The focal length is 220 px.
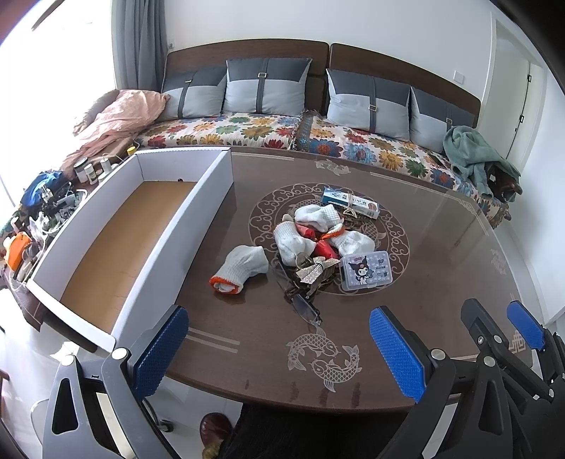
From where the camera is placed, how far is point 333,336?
1.011ft

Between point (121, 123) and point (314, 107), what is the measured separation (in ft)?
4.16

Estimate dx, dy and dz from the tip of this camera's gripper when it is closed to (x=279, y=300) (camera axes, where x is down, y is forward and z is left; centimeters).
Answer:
(5.5, 21.9, -0.5)

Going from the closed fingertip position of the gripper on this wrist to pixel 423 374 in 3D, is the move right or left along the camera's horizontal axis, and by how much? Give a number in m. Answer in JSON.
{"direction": "right", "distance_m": 0.054}

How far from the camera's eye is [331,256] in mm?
374

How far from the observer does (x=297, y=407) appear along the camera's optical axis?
0.24m

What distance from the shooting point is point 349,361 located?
280 mm

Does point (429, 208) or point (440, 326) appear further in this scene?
point (429, 208)

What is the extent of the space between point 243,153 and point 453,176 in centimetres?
115.6

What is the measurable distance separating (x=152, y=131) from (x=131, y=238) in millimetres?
1116

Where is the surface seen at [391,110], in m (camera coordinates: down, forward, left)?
(-0.854, 1.044, -0.729)

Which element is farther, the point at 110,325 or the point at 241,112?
the point at 241,112

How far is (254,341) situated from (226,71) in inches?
64.68

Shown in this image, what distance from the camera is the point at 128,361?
60 millimetres

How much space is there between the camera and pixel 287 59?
1044 millimetres

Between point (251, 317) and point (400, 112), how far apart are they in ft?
4.84

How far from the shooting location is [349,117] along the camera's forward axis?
112.7 centimetres

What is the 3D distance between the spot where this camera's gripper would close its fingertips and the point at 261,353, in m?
0.20

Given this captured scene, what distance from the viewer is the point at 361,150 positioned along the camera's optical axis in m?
0.93

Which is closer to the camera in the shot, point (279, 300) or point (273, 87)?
point (279, 300)

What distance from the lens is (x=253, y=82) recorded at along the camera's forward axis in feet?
3.68

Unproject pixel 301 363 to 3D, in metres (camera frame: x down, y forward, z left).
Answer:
(0.171, 0.280, -0.036)

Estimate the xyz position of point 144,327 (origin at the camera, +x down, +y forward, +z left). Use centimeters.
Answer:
(11.3, 24.3, 18.0)

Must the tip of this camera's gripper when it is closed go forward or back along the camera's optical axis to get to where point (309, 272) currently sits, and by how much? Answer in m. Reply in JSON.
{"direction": "forward", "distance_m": 0.192}

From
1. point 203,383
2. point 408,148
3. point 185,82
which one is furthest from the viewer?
point 185,82

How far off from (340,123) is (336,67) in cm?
45.6

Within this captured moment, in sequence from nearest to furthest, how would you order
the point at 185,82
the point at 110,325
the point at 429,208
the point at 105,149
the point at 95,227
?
the point at 110,325, the point at 95,227, the point at 429,208, the point at 105,149, the point at 185,82
